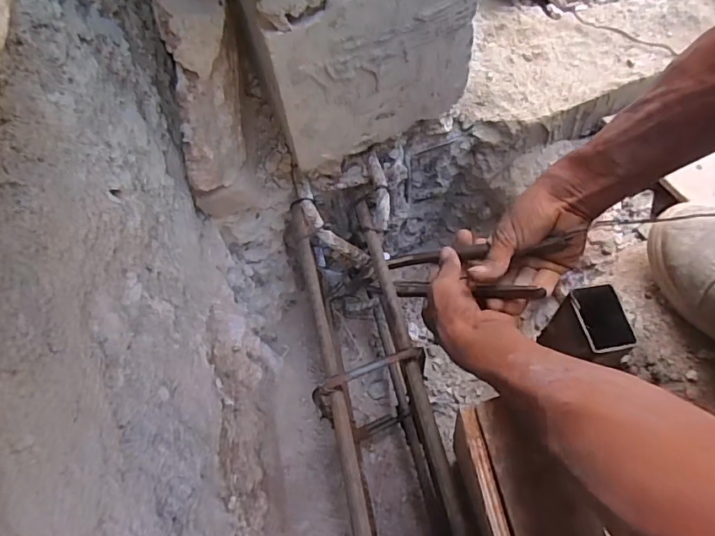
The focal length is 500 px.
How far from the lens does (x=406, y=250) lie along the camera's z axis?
730mm

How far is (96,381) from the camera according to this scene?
0.26 meters

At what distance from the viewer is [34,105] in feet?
0.83

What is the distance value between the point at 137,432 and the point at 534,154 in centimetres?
51.5

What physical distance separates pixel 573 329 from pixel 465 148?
0.27m

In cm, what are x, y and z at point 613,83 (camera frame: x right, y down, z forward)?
(30.5, -22.1, 57.3)

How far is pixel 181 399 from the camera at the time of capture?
36.7 centimetres

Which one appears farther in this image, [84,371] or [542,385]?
[542,385]

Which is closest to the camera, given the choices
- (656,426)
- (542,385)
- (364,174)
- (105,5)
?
(656,426)

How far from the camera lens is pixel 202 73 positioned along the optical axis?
1.436ft

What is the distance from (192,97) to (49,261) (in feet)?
0.83

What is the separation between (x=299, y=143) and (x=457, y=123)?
0.22 metres

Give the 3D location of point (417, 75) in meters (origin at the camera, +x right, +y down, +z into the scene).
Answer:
(0.054, -0.173, 0.439)

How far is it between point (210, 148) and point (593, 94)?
43.5cm

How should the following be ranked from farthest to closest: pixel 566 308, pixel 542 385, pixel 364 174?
pixel 364 174
pixel 566 308
pixel 542 385

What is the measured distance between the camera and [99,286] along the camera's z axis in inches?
11.08

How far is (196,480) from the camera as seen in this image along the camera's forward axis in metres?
0.35

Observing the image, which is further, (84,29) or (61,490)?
(84,29)

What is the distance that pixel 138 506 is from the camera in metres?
0.27

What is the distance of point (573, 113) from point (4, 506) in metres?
0.60

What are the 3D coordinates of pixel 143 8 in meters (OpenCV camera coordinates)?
(-0.205, -0.249, 0.481)

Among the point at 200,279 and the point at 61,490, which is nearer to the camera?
the point at 61,490

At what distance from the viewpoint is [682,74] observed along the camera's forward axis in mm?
311
